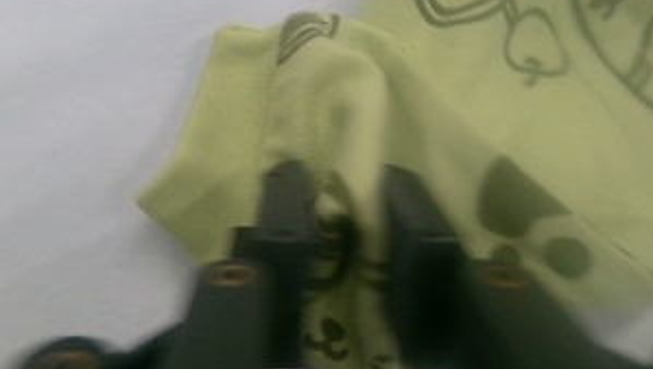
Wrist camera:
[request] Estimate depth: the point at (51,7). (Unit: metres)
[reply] approx. 0.126 m
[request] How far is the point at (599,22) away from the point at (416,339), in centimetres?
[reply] approx. 12.5 cm
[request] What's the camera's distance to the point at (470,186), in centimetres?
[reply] approx. 11.2 cm
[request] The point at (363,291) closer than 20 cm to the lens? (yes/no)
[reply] yes
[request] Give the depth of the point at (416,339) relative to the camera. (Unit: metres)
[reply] approx. 0.082 m
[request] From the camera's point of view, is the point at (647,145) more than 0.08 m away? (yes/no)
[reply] yes
